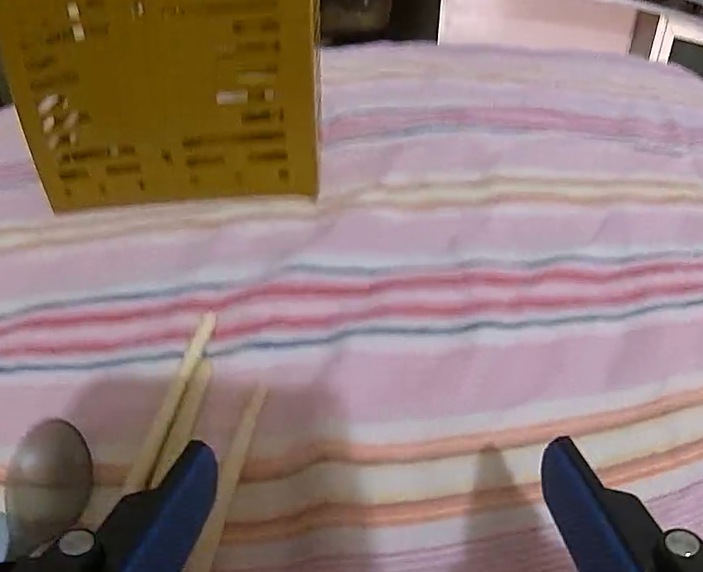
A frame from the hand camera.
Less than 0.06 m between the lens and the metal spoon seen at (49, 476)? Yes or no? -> No.
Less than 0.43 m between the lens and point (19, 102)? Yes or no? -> Yes.
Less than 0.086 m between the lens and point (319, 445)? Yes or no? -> No.
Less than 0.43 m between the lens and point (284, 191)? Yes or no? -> Yes.
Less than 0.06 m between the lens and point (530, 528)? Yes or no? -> No.
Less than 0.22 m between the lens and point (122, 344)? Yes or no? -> Yes.
